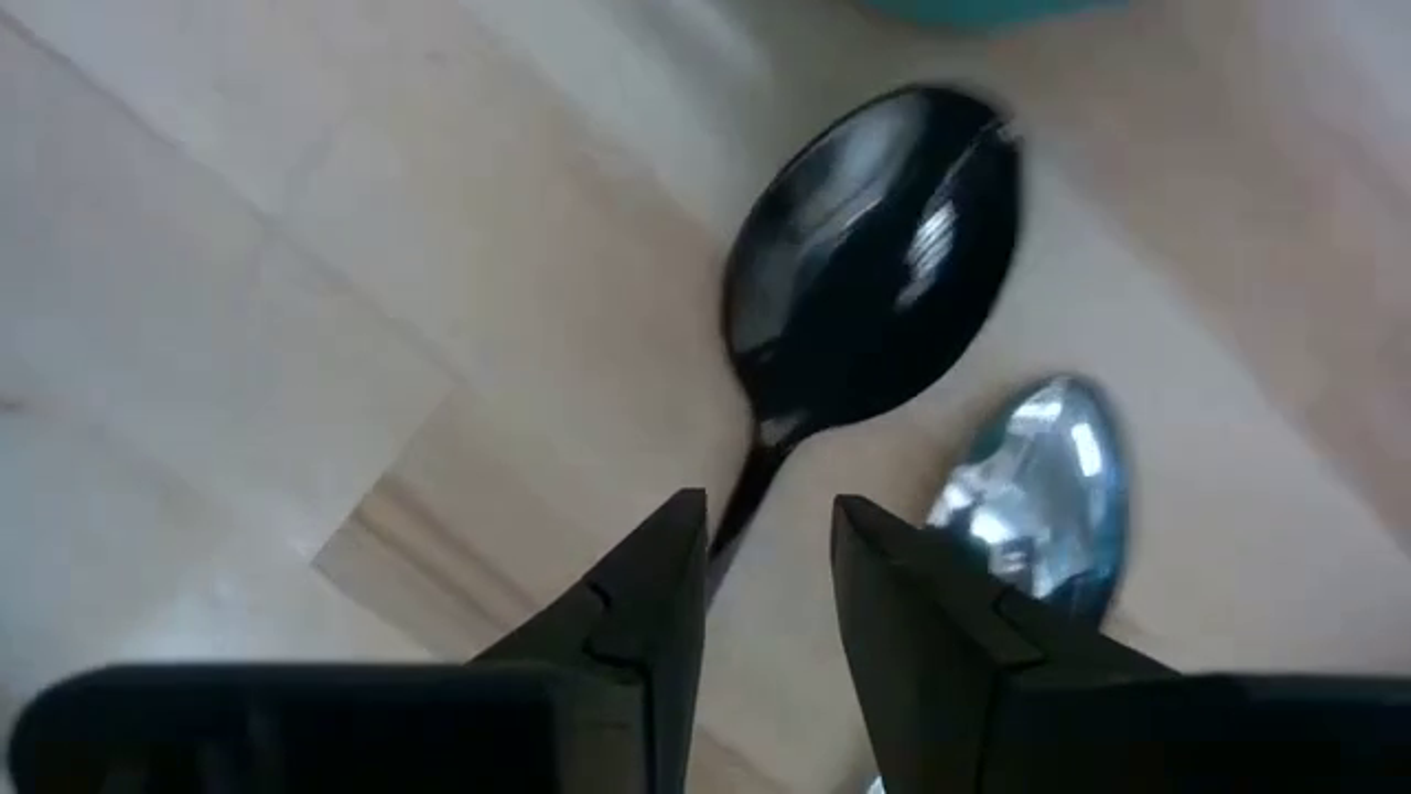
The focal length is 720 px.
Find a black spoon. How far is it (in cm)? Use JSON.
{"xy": [874, 243], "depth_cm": 10.6}
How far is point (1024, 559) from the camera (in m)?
0.122
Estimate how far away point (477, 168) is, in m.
0.107
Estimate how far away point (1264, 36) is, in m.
0.110
